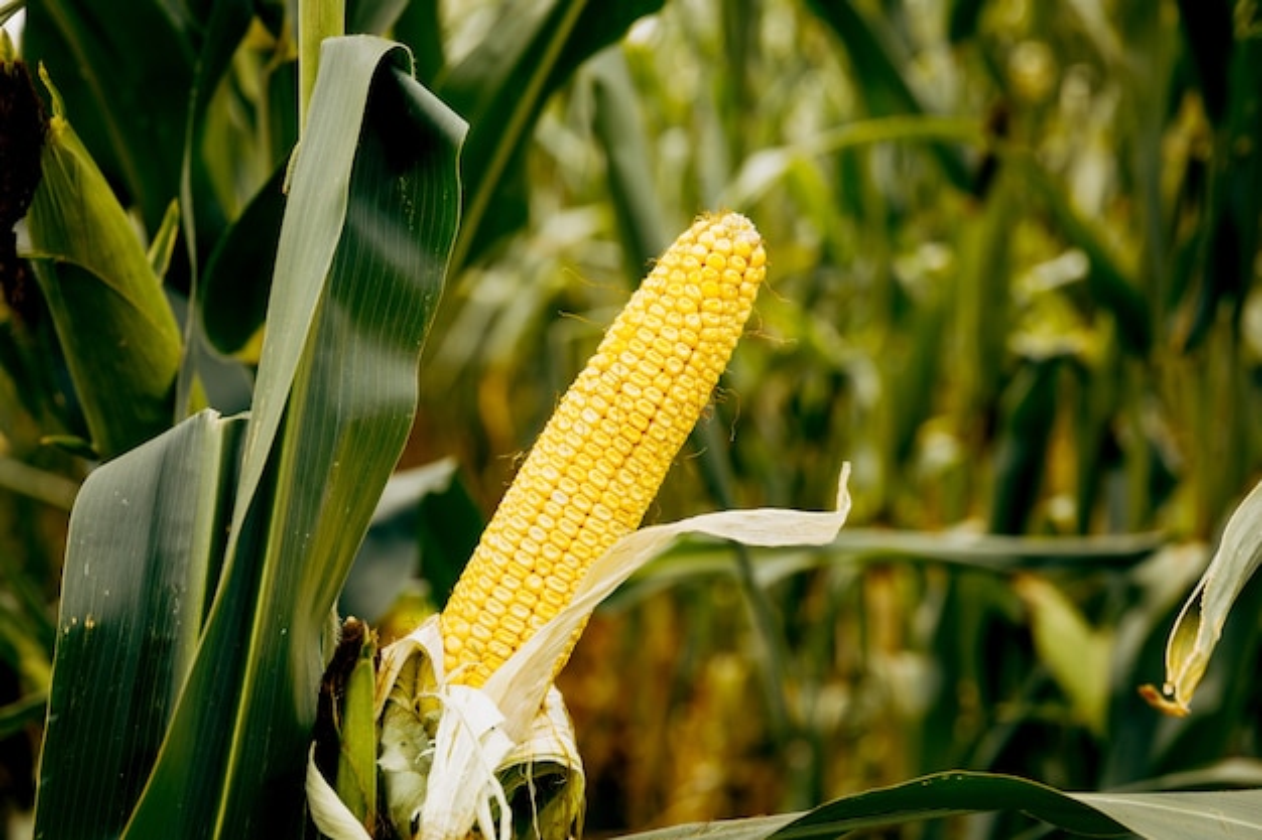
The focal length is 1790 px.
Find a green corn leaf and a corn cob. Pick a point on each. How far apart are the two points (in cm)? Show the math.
Green corn leaf: pixel (130, 621), depth ≈ 54.5 cm
Corn cob: pixel (605, 444), depth ≈ 57.1 cm
Difference across the image ≈ 15.4 cm
Depth difference = 57.1 - 54.5 = 2.6 cm
Distance = √(difference across the image² + depth difference²) = √(15.4² + 2.6²) = 15.6 cm
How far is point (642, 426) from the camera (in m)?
0.571
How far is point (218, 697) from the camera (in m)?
0.536
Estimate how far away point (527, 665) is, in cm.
55.1
